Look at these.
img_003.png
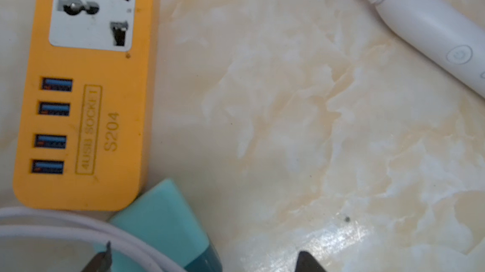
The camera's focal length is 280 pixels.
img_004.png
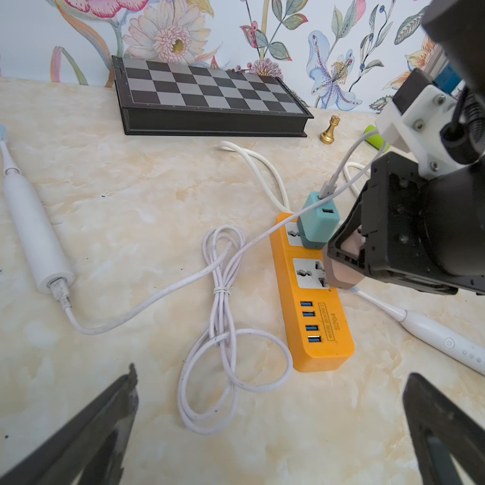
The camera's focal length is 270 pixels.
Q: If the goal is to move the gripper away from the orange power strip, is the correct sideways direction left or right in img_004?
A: left
